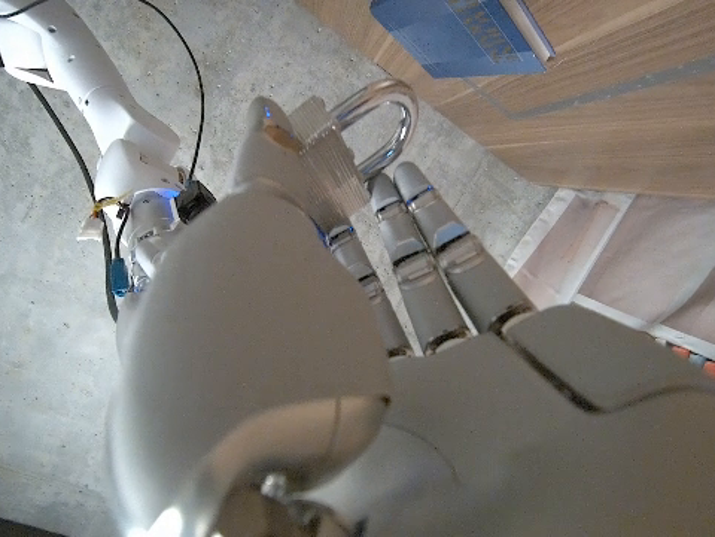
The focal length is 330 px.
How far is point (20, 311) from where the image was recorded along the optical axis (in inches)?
32.82

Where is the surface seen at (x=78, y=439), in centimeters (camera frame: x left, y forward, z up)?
(82.4, 94.5, -46.3)

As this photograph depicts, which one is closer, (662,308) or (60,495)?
(662,308)

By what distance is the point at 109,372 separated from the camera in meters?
0.906

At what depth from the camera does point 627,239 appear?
63.6 centimetres

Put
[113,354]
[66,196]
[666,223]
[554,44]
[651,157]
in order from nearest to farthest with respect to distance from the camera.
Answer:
[554,44]
[651,157]
[666,223]
[66,196]
[113,354]

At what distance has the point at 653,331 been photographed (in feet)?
1.727

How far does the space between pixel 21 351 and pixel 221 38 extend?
2.982 feet

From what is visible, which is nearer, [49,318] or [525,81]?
[525,81]

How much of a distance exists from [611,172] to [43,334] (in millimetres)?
1353

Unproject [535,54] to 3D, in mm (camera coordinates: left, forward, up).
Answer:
(-220, 422, 243)

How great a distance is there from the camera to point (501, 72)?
491 millimetres

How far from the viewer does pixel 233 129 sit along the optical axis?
792 mm

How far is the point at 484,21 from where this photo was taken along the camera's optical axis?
416 mm

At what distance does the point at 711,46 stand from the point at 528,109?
0.928 feet

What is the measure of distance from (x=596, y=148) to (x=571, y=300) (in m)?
0.276

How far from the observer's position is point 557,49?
42.3cm

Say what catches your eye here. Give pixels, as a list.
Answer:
- silver metal padlock (359,142)
